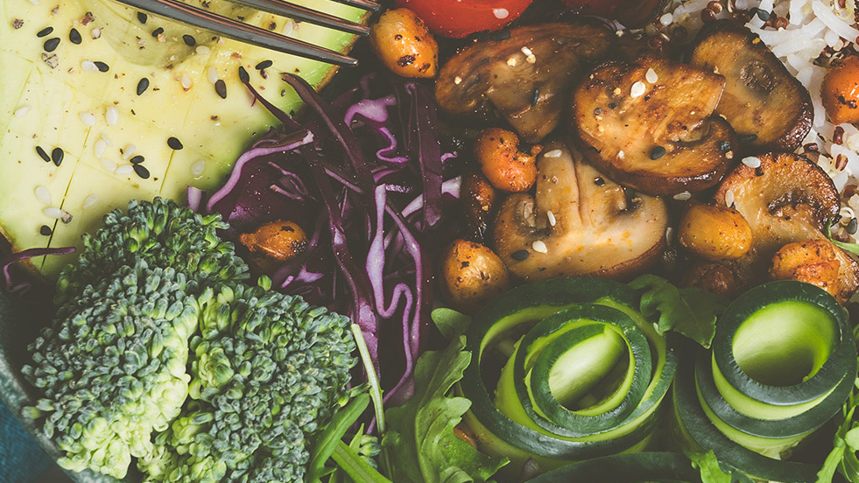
the sliced mushroom near x=522, y=74 longest visible dimension: 3.3 centimetres
the sliced mushroom near x=522, y=74 est. width: 2.0 centimetres
